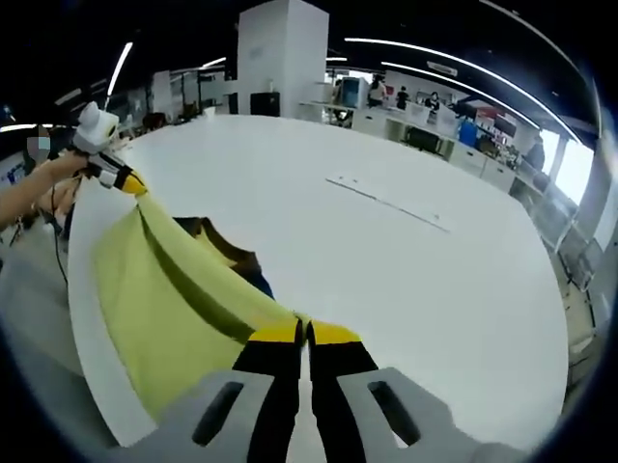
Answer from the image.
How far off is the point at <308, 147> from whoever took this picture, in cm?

63.8 cm

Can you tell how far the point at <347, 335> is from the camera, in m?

0.089 m

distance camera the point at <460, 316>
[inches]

7.5 in

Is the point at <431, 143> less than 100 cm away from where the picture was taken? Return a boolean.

false

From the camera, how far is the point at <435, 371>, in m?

0.144 m

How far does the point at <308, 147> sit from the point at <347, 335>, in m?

0.643 m

